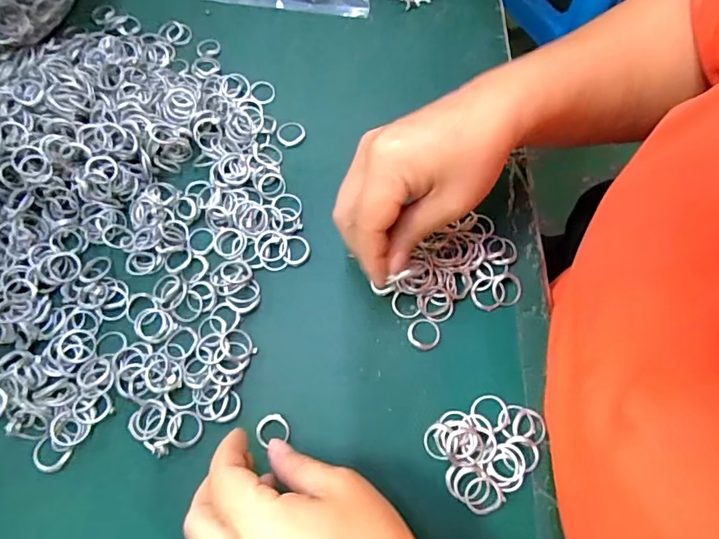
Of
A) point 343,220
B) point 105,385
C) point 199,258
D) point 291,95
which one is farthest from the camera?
point 291,95

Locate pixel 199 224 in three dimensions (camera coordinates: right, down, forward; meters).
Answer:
(-0.116, -0.033, 0.356)

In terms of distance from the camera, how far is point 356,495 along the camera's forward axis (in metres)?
0.230

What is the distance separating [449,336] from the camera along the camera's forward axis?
0.322 m

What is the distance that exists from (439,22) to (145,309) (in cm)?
33.0

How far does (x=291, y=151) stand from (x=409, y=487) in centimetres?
25.0

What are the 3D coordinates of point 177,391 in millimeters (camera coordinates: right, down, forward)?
(-115, 77, 309)

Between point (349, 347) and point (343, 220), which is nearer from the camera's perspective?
point (343, 220)

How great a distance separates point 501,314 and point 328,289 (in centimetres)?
11.7

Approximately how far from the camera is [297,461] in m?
0.258

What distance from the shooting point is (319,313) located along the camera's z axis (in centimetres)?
33.1

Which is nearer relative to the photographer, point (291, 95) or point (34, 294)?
point (34, 294)

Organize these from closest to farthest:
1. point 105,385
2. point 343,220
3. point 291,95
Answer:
point 343,220 < point 105,385 < point 291,95

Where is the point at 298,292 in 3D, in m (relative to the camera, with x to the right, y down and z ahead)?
(-0.042, 0.016, 0.336)

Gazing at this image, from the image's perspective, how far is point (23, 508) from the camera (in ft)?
0.961

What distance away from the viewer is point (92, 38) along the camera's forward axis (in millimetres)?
409

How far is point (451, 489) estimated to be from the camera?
11.31 inches

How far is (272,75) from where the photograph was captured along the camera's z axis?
398 millimetres

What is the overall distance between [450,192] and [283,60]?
0.227m

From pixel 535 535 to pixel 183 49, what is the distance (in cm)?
44.0

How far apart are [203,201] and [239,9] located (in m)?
0.192

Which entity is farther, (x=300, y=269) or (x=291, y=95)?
(x=291, y=95)

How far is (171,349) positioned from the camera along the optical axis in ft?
1.061
